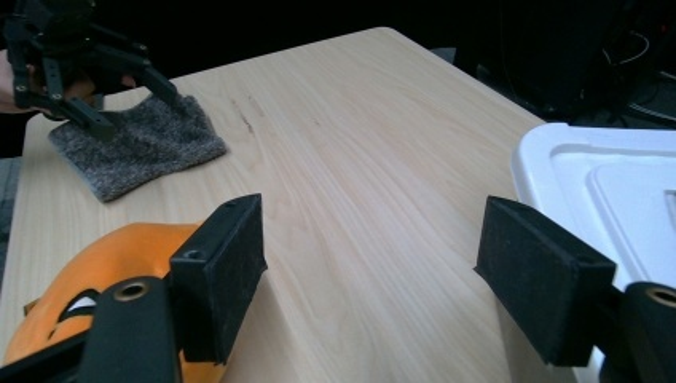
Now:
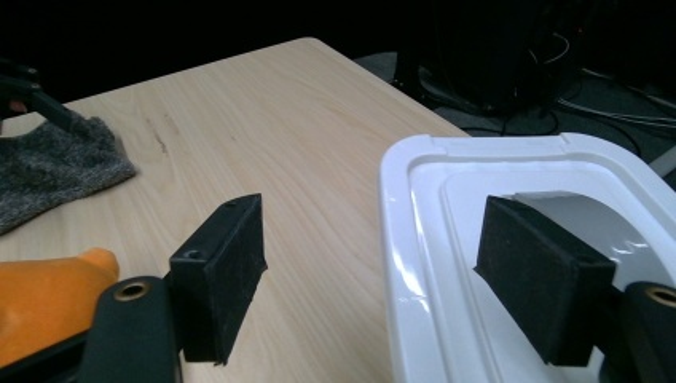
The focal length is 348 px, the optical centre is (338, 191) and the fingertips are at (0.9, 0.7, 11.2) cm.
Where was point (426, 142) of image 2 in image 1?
[564, 131]
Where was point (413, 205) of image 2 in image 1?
[562, 193]
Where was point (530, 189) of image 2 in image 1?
out of view
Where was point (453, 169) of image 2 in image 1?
[597, 161]
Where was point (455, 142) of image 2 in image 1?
[596, 133]
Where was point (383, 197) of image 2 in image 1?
[529, 183]
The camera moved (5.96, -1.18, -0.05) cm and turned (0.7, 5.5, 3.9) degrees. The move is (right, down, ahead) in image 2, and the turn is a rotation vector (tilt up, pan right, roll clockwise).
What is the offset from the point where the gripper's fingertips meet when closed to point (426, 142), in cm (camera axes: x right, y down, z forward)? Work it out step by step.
Match in image 1: (564, 131)
Lens distortion: small
With the camera's turn undone = (564, 131) rotated by (-0.7, -5.5, -3.9) degrees = (515, 125)
Parallax in x = 515 - 426 = 89 px
Pixels from centre = 515 - 338 = 177 px
Depth = (focal length × move right - pixels from centre × move ahead) / parallax = (348 × 5.96 - 177 × (-0.05)) / 89 = (2074.08 - (-8.85)) / 89 = 2082.93 / 89 = 23.4 cm
Right of the camera = (x - centre x) × depth / focal length = (426 - 338) × 23.4 / 348 = 5.9 cm
Down from the camera = (y - centre y) × depth / focal length = (142 - 191) × 23.4 / 348 = -3.3 cm
Offset = (right, down, depth) - fingertips = (5.9, -3.3, 23.4) - (0.9, 0.7, 11.2) = (5.0, -4.0, 12.2) cm
Would closing now pinch that exact spot? no
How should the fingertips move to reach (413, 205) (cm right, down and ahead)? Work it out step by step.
Match in image 1: (562, 193)
Lens distortion: small
With the camera's turn undone = (562, 193) rotated by (-0.7, -5.5, -3.9) degrees = (517, 184)
Parallax in x = 517 - 413 = 104 px
Pixels from centre = 517 - 338 = 179 px
Depth = (focal length × move right - pixels from centre × move ahead) / parallax = (348 × 5.96 - 179 × (-0.05)) / 104 = (2074.08 - (-8.95)) / 104 = 2083.03 / 104 = 20.0 cm
Right of the camera = (x - centre x) × depth / focal length = (413 - 338) × 20.0 / 348 = 4.3 cm
Down from the camera = (y - centre y) × depth / focal length = (205 - 191) × 20.0 / 348 = 0.8 cm
Offset = (right, down, depth) - fingertips = (4.3, 0.8, 20.0) - (0.9, 0.7, 11.2) = (3.4, 0.1, 8.8) cm
Would closing now pinch that exact spot? no
